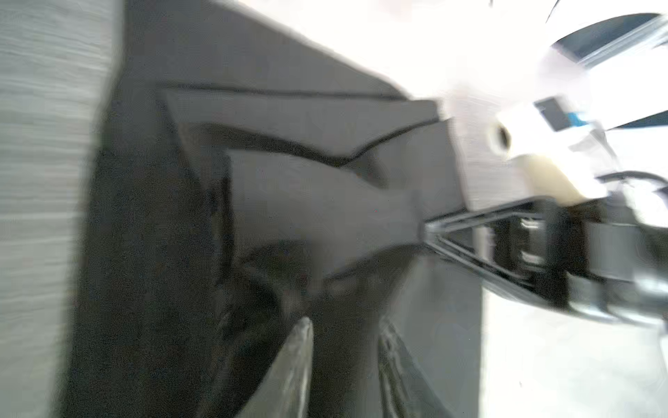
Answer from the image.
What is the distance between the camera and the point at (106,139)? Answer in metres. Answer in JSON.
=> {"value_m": 0.112}
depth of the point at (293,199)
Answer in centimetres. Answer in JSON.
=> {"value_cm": 14.0}
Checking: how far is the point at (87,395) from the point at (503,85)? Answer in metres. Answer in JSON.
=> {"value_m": 0.446}
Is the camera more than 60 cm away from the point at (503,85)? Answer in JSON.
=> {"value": false}
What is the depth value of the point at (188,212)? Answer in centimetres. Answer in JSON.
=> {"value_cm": 11.9}
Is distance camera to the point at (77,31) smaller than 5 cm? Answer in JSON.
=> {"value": false}
